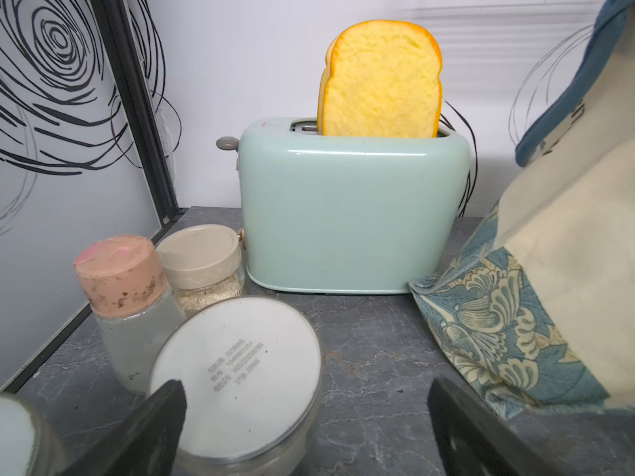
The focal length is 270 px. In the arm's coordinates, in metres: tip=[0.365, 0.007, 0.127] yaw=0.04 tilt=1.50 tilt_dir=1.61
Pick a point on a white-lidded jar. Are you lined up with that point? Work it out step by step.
White-lidded jar: at (237, 374)
Going straight down, the gripper lands at: (305, 435)
Offset right in the image ≈ -0.032 m
Offset up in the image ≈ 0.023 m
Image right, in the arm's axes = (cos(yaw), sin(yaw)) = (cos(0.04), sin(0.04)) = (0.999, 0.040)
Image up, in the arm's axes = (-sin(yaw), cos(yaw)) = (-0.040, 0.999)
Move = offset right × image right + offset up × image up = -0.032 × (0.999, 0.040) + 0.023 × (-0.040, 0.999) = (-0.033, 0.022) m
Target = tip + move = (0.365, 0.007) + (-0.033, 0.022) = (0.332, 0.029) m
Length of the move = √((-0.033)² + 0.022²) = 0.040 m
Lined up (within 0.02 m)? 0.040 ≥ 0.02, so no
